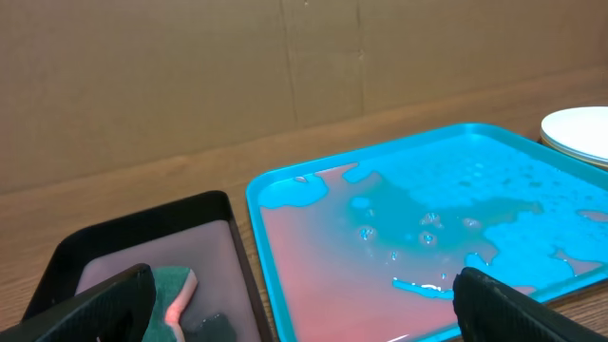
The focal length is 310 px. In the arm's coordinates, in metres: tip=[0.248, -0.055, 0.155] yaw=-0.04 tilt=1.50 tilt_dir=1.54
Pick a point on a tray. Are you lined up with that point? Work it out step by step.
Tray: pixel (454, 198)
Where the gripper would land if lowered vertically: below the picture
Offset right in the picture ≈ 0.163 m
Offset up in the picture ≈ 0.243 m
Picture right, in the arm's axes = (cos(yaw), sin(yaw)) = (cos(-0.04), sin(-0.04)) = (0.999, -0.040)
Picture up, in the arm's axes = (-sin(yaw), cos(yaw)) = (0.040, 0.999)
Move = offset right × picture right + offset up × picture up = 0.163 × (0.999, -0.040) + 0.243 × (0.040, 0.999) = (0.173, 0.236) m
Goal = tip + move = (0.248, -0.055) + (0.173, 0.236) = (0.421, 0.181) m
Distance to move = √(0.173² + 0.236²) = 0.293 m
Lined up (within 0.02 m)? 0.293 ≥ 0.02, so no
